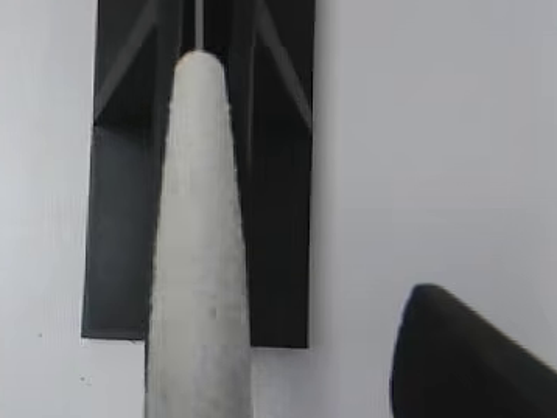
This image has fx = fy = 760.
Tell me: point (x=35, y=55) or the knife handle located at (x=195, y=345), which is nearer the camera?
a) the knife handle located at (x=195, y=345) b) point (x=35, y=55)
a

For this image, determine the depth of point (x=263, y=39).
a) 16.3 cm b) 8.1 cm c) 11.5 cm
a

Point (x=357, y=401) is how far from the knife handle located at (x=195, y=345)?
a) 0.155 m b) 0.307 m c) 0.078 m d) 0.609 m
a

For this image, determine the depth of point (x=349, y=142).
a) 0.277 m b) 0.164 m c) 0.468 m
a

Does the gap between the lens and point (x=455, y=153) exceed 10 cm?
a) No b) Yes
b

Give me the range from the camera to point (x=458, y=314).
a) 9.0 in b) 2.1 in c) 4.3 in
c

